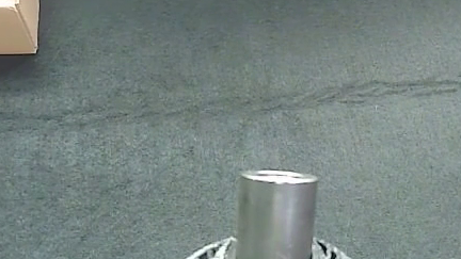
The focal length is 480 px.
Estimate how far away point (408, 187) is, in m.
0.317
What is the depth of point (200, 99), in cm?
31.7
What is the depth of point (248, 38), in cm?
34.7
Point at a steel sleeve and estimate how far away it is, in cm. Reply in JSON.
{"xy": [276, 236], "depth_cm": 11.5}
